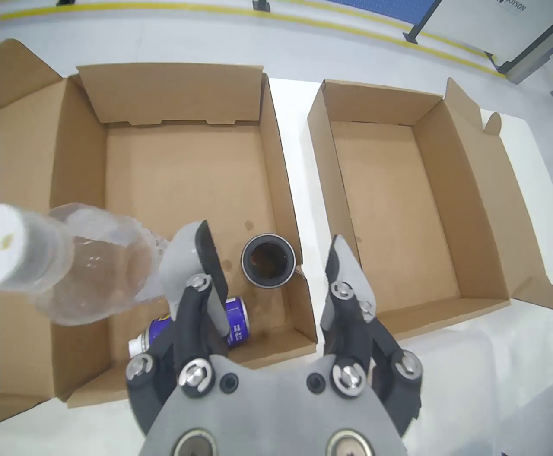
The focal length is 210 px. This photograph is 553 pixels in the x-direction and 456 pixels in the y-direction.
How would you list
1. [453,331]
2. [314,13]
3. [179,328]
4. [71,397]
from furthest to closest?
[314,13], [453,331], [71,397], [179,328]

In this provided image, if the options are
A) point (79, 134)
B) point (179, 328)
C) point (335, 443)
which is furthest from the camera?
point (79, 134)

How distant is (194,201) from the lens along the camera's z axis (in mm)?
258

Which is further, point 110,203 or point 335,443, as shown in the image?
point 110,203

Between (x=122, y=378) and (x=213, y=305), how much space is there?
0.533 ft

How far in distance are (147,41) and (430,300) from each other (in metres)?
1.976

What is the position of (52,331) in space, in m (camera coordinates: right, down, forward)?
(-0.175, 0.075, 0.150)

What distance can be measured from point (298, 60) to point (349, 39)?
58.8 centimetres

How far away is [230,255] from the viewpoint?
0.252 m

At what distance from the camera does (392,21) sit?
66.51 inches

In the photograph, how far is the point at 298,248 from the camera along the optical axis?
205 mm

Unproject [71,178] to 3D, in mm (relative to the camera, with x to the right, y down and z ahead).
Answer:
(-200, -58, 194)

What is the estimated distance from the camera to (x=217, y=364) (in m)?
0.064

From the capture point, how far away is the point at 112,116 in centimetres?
23.9

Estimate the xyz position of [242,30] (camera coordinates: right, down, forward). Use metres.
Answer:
(-0.217, -1.502, 1.416)

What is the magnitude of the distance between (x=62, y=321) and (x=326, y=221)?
27.1 cm

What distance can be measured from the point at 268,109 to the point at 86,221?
22.9 cm

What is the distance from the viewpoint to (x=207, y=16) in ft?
4.545

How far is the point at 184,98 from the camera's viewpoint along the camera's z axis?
0.799 feet

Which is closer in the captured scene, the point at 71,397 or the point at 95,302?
the point at 95,302

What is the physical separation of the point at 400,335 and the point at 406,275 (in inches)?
4.72

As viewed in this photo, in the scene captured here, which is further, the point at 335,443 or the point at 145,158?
the point at 145,158

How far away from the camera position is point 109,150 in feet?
0.821
